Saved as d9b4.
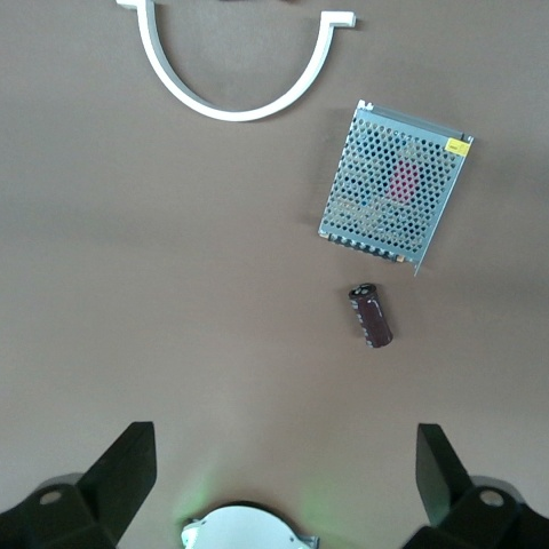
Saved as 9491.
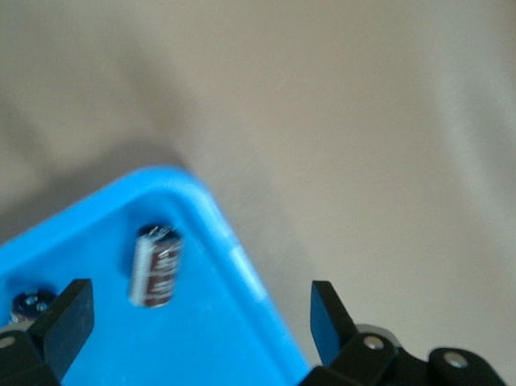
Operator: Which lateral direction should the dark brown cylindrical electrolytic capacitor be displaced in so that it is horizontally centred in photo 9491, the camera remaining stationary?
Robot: right
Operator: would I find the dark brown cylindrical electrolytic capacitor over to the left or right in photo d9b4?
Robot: right
